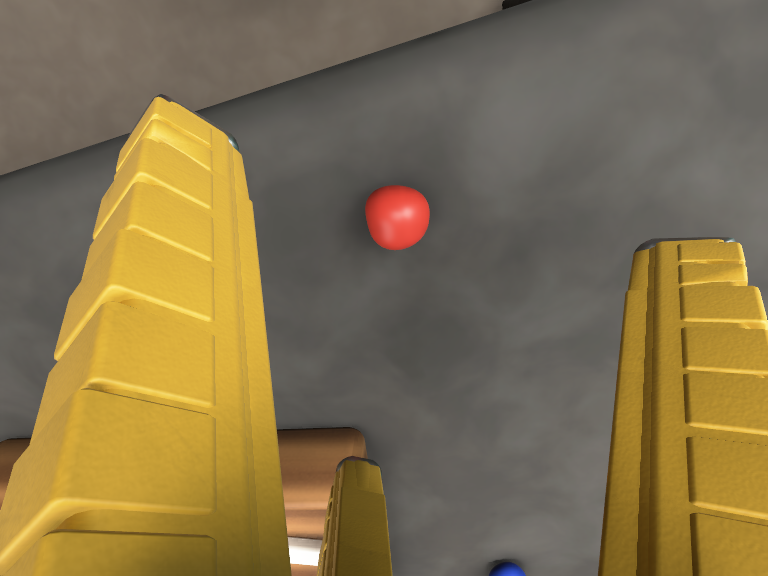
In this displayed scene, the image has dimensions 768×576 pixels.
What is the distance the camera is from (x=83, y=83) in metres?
0.898

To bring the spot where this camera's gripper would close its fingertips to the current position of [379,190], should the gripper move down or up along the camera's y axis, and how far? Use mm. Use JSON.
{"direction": "up", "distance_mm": 45}

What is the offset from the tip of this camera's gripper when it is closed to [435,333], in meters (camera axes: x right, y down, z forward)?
(0.018, 0.015, 0.098)

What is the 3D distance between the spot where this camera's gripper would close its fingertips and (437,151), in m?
0.083

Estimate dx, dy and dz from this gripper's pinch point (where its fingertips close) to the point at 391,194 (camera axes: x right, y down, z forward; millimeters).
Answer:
(-4, -43, 46)

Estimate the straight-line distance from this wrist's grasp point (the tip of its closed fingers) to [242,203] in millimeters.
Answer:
59

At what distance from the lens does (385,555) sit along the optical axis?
117mm

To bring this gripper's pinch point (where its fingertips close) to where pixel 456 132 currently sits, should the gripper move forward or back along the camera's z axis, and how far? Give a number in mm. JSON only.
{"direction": "forward", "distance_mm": 50}

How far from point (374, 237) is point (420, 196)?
2.4cm

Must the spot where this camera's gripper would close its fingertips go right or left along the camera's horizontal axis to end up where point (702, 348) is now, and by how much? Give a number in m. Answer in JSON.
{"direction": "right", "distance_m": 0.048}

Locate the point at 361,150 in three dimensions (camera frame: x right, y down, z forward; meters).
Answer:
(-0.009, -0.055, 0.190)

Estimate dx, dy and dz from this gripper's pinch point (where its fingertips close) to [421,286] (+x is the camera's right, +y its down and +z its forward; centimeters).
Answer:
(1.1, -0.8, 8.5)

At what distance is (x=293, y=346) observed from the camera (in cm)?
24.1

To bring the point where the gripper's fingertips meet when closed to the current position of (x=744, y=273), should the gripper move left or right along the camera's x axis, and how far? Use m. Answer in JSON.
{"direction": "right", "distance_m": 0.066}

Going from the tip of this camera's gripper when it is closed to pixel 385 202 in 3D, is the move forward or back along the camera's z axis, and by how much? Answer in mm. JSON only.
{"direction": "forward", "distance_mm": 45}

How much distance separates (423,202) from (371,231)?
2.3 cm

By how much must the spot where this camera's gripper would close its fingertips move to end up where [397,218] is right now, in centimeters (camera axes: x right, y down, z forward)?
(-0.2, -3.3, 4.3)

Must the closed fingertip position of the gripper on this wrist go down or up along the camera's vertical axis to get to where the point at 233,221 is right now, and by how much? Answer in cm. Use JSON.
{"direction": "up", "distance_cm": 1.9}

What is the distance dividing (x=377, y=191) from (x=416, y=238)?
24 mm

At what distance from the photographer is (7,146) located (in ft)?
3.168
